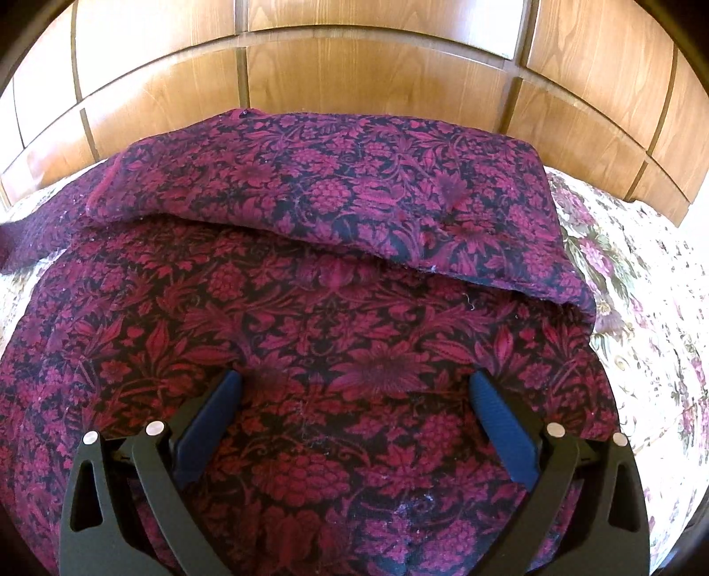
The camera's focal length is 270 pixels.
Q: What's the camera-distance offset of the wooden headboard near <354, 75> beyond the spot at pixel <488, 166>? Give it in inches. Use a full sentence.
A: Behind the spot at pixel <488, 166>, at a greater camera distance, sits the wooden headboard near <354, 75>, by 4.8 in.
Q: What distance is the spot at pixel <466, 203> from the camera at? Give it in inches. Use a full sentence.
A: Measured from the camera, the spot at pixel <466, 203> is 5.9 in away.
